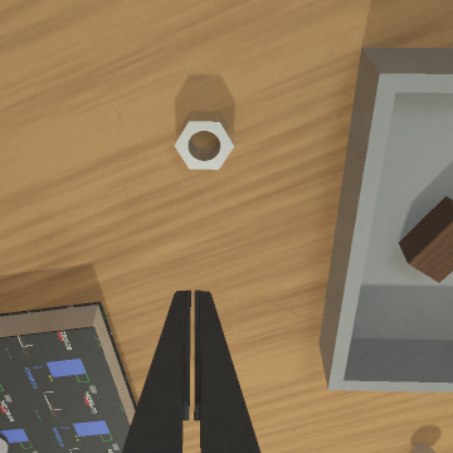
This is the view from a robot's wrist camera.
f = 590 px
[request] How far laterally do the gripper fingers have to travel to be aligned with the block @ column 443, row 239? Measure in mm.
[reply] Right 128 mm
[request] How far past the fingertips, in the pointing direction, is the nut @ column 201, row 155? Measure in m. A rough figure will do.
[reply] 0.16 m
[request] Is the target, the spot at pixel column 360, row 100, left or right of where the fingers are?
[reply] Right
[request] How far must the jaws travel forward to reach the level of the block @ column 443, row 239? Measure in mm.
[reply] 143 mm
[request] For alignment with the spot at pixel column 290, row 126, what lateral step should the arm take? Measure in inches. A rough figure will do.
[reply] Right 2 in
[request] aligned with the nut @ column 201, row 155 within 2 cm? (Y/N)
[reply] N
